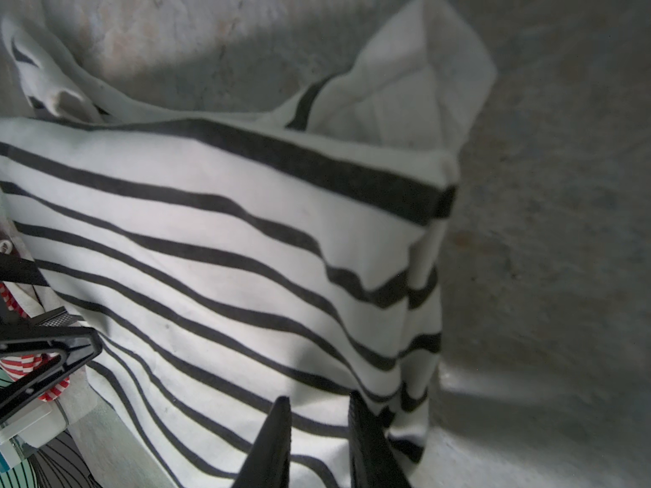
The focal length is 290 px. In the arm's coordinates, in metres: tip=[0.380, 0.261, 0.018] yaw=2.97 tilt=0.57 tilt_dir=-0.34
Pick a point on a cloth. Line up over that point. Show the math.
Cloth: at (191, 222)
Where the gripper would land: (316, 408)
Offset right in the image ≈ -0.037 m
Offset up in the image ≈ 0.057 m
Image right, in the arm's axes = (cos(yaw), sin(yaw)) = (cos(2.97), sin(2.97)) = (-0.985, 0.171)
Image up, in the arm's axes = (-sin(yaw), cos(yaw)) = (-0.171, -0.985)
Move = offset right · image right + offset up · image up = -0.037 · (-0.985, 0.171) + 0.057 · (-0.171, -0.985) = (0.027, -0.062) m
Goal = tip + move = (0.380, 0.261) + (0.027, -0.062) = (0.407, 0.199) m
Length of the move = √(0.027² + (-0.062)²) = 0.068 m
Lined up before moving (within 0.02 m)? 0.068 ≥ 0.02, so no
